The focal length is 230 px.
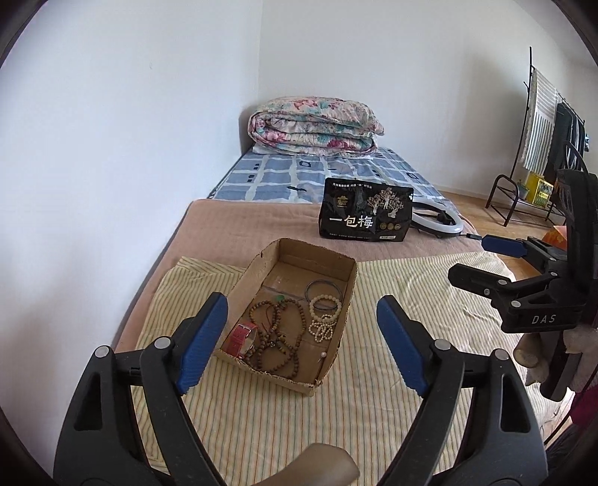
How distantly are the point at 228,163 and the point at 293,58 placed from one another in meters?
0.98

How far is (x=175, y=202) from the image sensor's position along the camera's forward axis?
55.9cm

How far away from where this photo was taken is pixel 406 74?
128.3 centimetres

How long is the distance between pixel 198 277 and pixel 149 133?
0.33 meters

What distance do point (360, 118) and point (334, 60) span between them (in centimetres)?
64.9

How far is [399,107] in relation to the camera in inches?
56.74

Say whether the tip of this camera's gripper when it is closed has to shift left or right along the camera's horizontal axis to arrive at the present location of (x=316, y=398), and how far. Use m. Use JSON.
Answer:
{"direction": "right", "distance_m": 0.023}

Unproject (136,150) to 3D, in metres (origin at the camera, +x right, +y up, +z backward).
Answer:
(-0.331, 0.172, -0.359)

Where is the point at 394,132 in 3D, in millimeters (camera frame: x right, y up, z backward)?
(730, 803, -1557)

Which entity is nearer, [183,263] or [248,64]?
[183,263]

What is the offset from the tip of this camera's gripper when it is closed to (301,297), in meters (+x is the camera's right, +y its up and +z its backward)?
(0.004, -0.077, -0.277)

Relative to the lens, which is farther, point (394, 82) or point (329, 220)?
point (394, 82)

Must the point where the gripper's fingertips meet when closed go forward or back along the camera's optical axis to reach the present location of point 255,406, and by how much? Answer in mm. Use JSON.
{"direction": "forward", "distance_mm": 119}

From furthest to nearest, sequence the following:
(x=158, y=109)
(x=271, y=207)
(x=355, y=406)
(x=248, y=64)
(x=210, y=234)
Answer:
(x=248, y=64) > (x=271, y=207) > (x=210, y=234) > (x=158, y=109) > (x=355, y=406)

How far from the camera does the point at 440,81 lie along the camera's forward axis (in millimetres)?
1269

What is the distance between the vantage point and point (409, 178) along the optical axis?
1069 millimetres

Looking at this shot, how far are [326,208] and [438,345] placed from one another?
48.0 centimetres

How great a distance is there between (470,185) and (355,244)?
6.603 feet

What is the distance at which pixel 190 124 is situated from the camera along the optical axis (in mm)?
570

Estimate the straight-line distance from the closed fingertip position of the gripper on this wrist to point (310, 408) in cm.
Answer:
23.6

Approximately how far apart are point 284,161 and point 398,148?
1.06 m

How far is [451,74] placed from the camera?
3.996ft

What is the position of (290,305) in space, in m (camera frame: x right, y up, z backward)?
(-0.016, -0.123, -0.396)

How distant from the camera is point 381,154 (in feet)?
4.64

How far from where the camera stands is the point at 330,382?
0.29 m

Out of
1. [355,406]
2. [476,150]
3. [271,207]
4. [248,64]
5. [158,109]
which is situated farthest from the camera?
[476,150]

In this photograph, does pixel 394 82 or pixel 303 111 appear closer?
pixel 303 111
